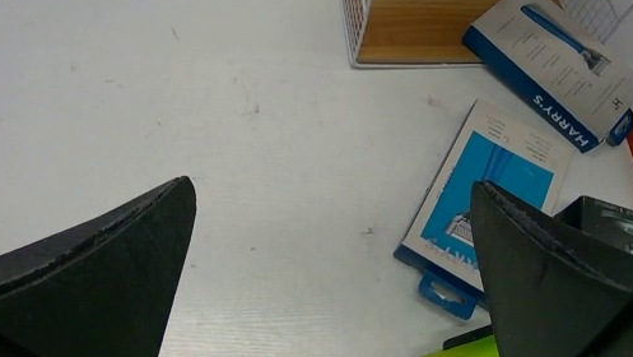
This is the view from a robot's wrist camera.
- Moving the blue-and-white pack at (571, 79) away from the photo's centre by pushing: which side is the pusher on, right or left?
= left
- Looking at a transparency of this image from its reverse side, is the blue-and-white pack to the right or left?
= left
